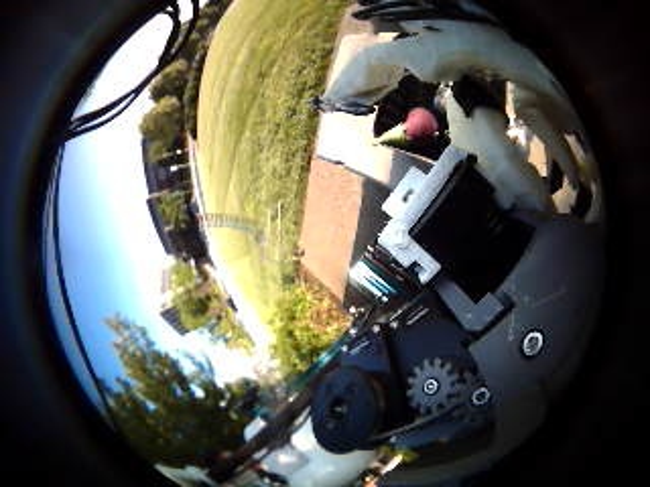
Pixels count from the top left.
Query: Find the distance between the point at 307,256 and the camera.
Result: The depth is 206.6 cm.
